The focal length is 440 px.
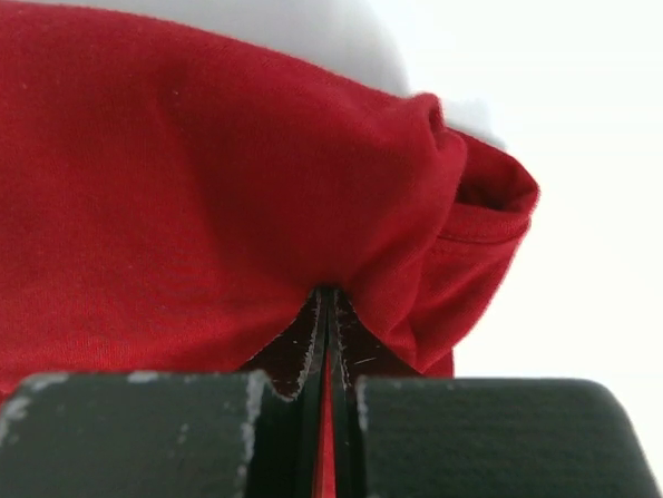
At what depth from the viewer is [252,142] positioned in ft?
0.38

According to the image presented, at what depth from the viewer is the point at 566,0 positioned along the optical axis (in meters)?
0.12

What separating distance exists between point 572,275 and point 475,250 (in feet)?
0.17

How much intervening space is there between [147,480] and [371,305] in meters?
0.10

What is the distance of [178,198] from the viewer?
0.12 m

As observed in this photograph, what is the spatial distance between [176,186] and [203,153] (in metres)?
0.01

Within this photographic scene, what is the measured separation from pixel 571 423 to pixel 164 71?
11.2cm

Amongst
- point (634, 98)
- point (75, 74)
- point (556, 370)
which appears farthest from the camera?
point (556, 370)

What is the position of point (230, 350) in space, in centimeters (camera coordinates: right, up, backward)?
(-3.4, -3.4, -14.6)

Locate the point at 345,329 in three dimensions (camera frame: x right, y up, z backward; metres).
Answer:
(0.003, -0.019, -0.105)

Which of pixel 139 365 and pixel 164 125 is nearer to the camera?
pixel 164 125

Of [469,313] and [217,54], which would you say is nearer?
[217,54]

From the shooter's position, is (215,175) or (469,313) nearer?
(215,175)

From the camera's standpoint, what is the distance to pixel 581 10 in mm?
116

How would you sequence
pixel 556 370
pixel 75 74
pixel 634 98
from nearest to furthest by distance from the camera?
pixel 75 74, pixel 634 98, pixel 556 370

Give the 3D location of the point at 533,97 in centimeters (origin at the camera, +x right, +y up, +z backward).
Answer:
(5.9, 4.4, -12.6)

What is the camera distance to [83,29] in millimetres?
103

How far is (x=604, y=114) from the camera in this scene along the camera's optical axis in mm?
129

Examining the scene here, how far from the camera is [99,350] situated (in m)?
0.14

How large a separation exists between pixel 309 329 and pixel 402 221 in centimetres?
3.9

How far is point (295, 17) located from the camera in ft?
0.38

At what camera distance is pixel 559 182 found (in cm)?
13.9

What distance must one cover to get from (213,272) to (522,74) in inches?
4.24
